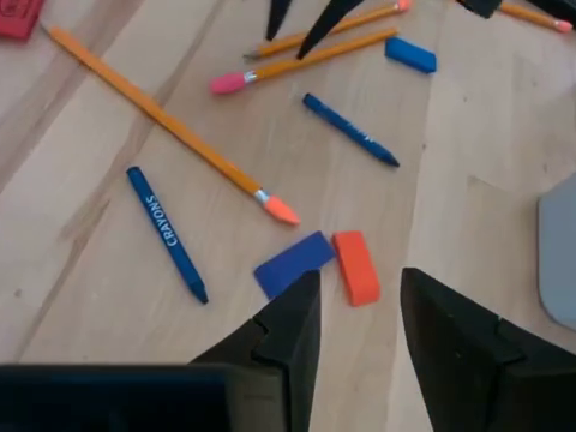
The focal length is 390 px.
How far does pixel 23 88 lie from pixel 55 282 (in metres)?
0.117

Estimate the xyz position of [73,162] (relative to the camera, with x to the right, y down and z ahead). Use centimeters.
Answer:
(-11.9, -3.0, 22.6)

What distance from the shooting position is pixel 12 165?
216mm

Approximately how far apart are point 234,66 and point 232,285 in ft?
0.525

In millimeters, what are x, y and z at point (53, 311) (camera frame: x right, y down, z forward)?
(-112, 46, 195)

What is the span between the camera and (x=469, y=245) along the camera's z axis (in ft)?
0.932

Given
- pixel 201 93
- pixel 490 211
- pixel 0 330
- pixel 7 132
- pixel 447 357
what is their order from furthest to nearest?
pixel 490 211 > pixel 201 93 > pixel 7 132 > pixel 0 330 > pixel 447 357

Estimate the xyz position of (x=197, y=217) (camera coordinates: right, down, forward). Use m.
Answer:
(-0.053, 0.001, 0.234)

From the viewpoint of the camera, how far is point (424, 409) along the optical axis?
0.742ft

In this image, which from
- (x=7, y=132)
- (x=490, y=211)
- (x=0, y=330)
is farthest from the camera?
(x=490, y=211)

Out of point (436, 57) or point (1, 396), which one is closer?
point (1, 396)

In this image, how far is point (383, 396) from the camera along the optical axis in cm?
22.3

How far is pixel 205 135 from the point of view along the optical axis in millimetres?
256

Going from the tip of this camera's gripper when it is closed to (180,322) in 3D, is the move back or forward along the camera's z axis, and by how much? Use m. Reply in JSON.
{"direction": "forward", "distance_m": 0.101}

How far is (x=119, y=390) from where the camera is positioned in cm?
3.6

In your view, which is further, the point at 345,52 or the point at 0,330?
the point at 345,52

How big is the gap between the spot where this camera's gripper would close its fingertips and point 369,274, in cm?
14.1

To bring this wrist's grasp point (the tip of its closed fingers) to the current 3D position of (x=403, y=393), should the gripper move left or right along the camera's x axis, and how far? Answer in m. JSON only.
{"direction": "right", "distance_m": 0.050}

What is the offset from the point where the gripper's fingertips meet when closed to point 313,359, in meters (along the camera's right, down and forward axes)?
(-0.015, 0.013, -0.022)

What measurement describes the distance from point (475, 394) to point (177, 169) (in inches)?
8.38

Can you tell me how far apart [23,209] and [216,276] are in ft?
0.339

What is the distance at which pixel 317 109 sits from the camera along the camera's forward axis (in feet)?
0.944

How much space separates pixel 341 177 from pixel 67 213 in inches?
6.59

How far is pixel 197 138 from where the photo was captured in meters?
0.249

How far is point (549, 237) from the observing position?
0.954 feet

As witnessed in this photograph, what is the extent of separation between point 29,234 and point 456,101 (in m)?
0.337

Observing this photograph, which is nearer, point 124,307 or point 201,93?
point 124,307
